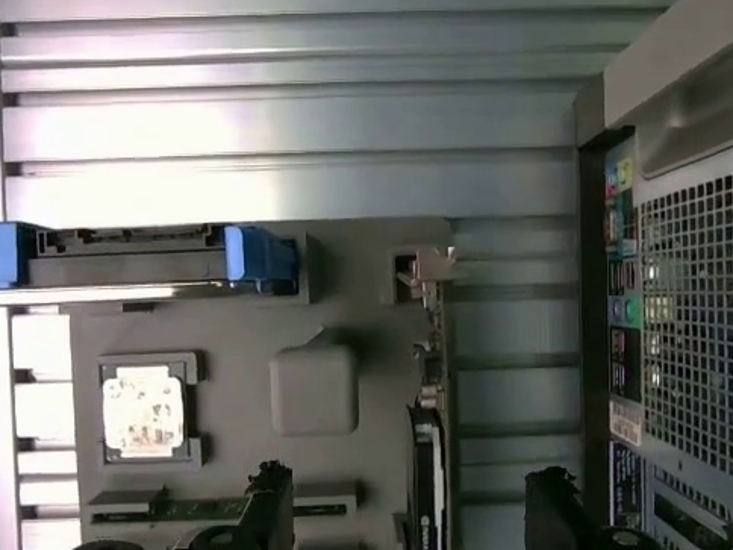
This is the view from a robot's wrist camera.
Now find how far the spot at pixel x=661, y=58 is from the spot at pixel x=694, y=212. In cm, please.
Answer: 6.4
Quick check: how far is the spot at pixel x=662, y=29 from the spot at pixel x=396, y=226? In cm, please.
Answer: 16.2
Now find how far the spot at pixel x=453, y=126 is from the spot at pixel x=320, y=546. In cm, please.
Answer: 25.3
